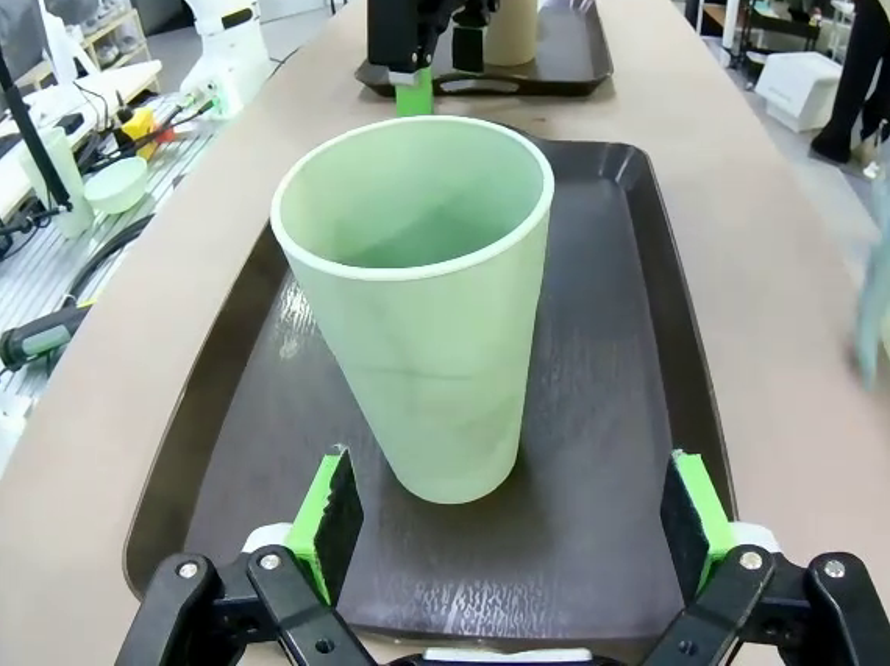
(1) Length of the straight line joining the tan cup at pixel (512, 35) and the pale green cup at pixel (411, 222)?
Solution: The tan cup at pixel (512, 35) and the pale green cup at pixel (411, 222) sit about 47.4 centimetres from each other.
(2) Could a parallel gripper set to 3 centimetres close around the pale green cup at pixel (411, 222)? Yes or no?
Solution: no
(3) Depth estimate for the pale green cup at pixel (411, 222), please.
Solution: The distance between the lens and the pale green cup at pixel (411, 222) is 21.8 centimetres.
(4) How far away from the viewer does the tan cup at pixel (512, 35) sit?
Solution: From the lens, the tan cup at pixel (512, 35) is about 59.8 centimetres away.
